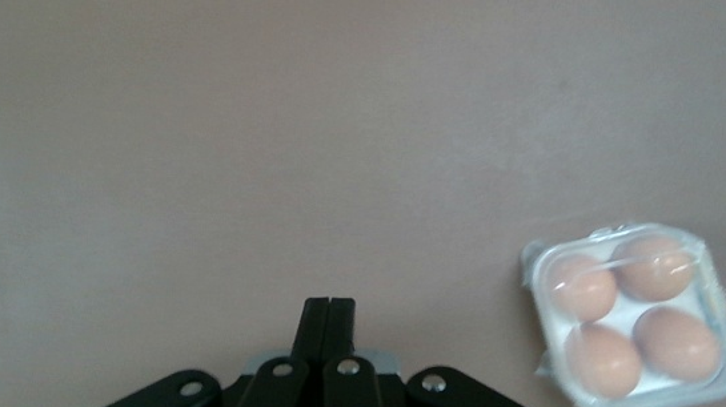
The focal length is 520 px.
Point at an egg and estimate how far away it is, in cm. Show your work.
Position in the image: (680, 346)
Edge pixels: (665, 374), (689, 314)
Apparent size = √((689 − 665)² + (374 − 314)²) = 65 px
Real size ≈ 3.8 cm
Depth = focal length × real size ÷ apparent size = 520 × 3.8 ÷ 65 = 30.4 cm
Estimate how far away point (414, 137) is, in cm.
38.3
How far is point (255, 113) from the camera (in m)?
0.398
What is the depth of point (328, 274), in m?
0.371
